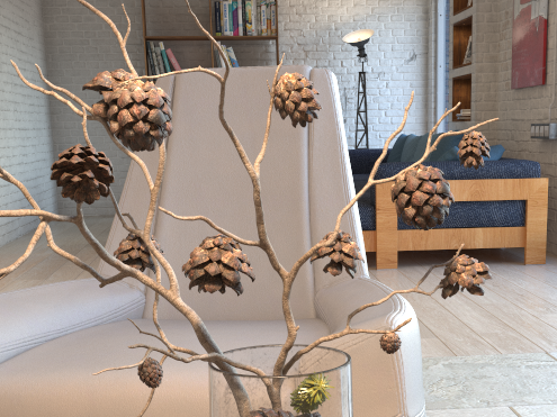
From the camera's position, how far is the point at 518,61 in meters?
7.23

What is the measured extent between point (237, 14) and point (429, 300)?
5.98 m

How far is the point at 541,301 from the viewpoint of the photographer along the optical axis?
4.75m

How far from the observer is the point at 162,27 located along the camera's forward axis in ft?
34.4

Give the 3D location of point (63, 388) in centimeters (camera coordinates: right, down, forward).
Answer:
(-38, 32, 175)

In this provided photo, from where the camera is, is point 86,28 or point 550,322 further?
point 86,28

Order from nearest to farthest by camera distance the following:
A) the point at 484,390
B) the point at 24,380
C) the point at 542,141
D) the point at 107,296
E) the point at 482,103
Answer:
the point at 24,380 → the point at 107,296 → the point at 484,390 → the point at 542,141 → the point at 482,103

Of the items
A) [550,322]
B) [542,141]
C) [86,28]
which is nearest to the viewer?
[550,322]

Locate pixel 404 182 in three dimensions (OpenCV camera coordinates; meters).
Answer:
(0.09, -0.02, 0.71)

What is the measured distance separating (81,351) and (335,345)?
57 centimetres

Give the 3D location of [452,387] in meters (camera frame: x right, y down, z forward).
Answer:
(0.58, 0.59, 3.19)

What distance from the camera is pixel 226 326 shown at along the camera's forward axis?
7.02 ft

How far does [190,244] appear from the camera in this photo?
2391mm

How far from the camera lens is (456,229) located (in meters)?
6.05

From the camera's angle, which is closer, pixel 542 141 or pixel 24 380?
pixel 24 380

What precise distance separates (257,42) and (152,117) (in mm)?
10078

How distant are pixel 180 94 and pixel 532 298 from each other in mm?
2886

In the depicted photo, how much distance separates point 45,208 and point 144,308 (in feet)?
25.1

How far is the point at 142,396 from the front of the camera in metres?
1.71

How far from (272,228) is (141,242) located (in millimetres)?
1504

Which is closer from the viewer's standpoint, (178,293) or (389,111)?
(178,293)

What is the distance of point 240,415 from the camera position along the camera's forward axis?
74 centimetres

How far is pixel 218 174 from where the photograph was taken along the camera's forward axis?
95.4 inches
